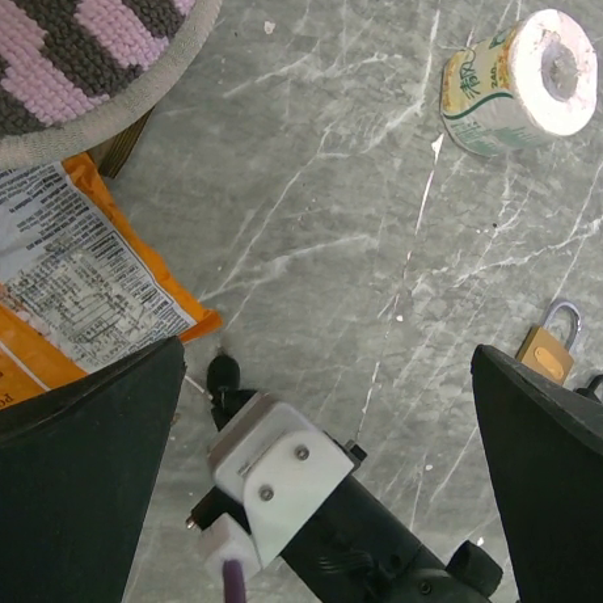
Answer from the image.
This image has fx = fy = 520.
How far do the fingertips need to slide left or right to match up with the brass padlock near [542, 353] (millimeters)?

201mm right

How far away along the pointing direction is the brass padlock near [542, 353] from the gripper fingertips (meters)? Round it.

0.20m

